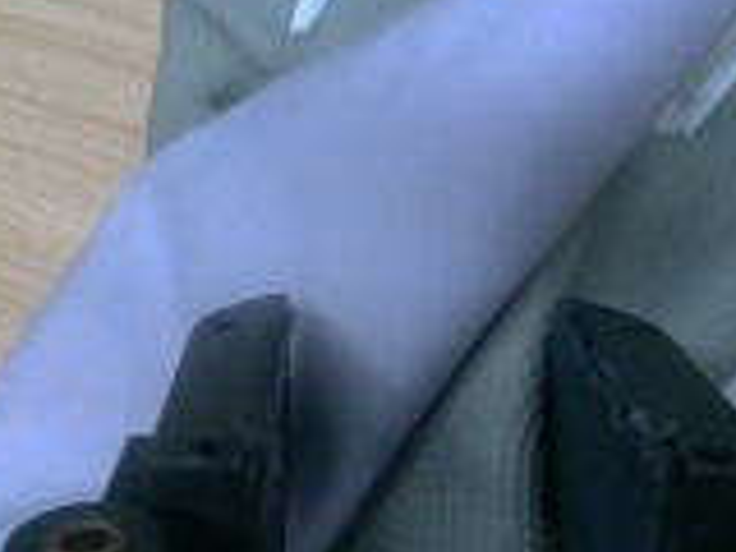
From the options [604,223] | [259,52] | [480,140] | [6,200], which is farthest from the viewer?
[6,200]

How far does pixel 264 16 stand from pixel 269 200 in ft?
0.205

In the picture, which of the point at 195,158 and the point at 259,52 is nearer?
the point at 195,158

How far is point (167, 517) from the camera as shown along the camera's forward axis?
7.0cm

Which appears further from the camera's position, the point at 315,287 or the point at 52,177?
the point at 52,177

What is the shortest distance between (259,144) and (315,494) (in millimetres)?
36

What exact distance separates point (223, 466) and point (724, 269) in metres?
0.064

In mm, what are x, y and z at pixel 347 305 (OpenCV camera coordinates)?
(-2, 3, 92)

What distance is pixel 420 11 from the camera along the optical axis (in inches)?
3.90

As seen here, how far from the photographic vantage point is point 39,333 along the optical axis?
110mm

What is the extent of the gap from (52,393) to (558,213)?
54 mm

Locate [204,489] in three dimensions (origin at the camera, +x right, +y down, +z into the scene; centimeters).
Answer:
(-1.2, 1.5, 6.9)

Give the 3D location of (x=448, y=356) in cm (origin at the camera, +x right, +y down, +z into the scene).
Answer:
(0.7, 0.7, 9.2)

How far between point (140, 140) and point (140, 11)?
3.2cm

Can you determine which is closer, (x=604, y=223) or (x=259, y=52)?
(x=604, y=223)

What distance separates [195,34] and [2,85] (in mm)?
56

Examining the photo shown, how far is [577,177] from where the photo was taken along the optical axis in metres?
0.093

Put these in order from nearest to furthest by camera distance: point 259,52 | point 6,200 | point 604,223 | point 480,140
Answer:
1. point 480,140
2. point 604,223
3. point 259,52
4. point 6,200

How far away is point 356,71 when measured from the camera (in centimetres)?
9.9

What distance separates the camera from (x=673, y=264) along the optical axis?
0.111m

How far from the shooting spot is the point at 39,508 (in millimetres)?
95

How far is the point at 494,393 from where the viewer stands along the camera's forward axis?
0.093 metres

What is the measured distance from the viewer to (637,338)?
90mm
